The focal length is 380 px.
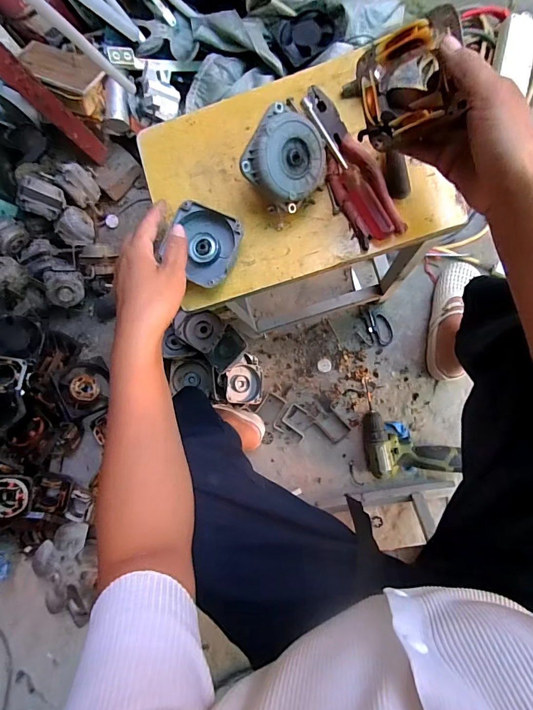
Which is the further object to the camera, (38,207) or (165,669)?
(38,207)

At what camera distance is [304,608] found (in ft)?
1.418

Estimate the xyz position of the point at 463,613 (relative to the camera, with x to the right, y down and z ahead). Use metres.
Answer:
(0.143, 0.187, 0.273)

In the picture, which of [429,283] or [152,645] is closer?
[152,645]

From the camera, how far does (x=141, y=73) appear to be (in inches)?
31.47

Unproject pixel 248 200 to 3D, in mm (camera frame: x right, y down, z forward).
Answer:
(-21, -180, 440)

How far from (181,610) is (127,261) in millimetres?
295

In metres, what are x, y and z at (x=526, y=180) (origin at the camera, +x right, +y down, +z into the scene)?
(0.182, -0.122, 0.263)

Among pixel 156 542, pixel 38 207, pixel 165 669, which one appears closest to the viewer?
pixel 165 669

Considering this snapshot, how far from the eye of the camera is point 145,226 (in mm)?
373

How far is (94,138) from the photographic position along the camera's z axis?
0.831 meters

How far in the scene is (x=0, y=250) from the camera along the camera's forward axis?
816 millimetres

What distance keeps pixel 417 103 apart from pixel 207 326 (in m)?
0.544

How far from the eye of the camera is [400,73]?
0.427m

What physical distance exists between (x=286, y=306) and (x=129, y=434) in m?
0.610

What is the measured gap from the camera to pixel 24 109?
817 millimetres

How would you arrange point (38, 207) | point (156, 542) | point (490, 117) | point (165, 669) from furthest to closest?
point (38, 207), point (156, 542), point (490, 117), point (165, 669)

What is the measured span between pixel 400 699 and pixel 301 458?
64.7 cm

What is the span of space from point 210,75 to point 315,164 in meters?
0.622

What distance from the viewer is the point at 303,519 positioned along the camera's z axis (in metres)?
0.462

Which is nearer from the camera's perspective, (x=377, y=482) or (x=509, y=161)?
(x=509, y=161)

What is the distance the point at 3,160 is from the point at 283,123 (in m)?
0.891

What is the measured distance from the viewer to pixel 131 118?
0.817m
